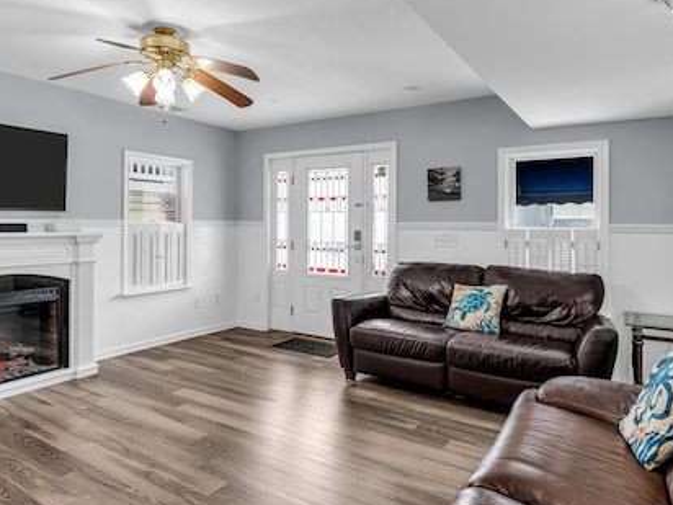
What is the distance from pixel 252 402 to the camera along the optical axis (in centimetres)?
358

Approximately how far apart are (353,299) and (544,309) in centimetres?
151

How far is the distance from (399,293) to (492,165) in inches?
58.5

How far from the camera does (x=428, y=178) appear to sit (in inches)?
192

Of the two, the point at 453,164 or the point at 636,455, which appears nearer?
the point at 636,455

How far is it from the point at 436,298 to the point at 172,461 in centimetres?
247

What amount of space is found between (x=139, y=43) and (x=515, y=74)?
2.30 meters

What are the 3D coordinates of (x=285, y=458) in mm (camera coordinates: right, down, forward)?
(-285, 1122, 2764)

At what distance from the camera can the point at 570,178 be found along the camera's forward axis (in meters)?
4.39

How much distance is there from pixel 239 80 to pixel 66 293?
2.27m

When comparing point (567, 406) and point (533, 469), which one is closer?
point (533, 469)

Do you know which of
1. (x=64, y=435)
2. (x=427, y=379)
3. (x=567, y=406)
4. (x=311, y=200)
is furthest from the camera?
(x=311, y=200)

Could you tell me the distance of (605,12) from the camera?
2.06m

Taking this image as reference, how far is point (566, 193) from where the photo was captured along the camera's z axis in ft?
14.4

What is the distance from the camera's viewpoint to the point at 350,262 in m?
5.37

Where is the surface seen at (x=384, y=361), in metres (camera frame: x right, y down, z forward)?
(0.37, 0.84, 3.90)

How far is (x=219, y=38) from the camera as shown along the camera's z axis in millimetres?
3034

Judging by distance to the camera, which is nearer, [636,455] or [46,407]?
[636,455]

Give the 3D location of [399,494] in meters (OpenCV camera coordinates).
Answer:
(0.30, 1.15, 2.43)

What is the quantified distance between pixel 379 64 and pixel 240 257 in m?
3.32

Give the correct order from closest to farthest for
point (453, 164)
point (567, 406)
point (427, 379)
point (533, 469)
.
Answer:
1. point (533, 469)
2. point (567, 406)
3. point (427, 379)
4. point (453, 164)

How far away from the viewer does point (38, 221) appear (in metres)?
4.04

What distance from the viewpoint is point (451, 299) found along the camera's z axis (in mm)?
4158
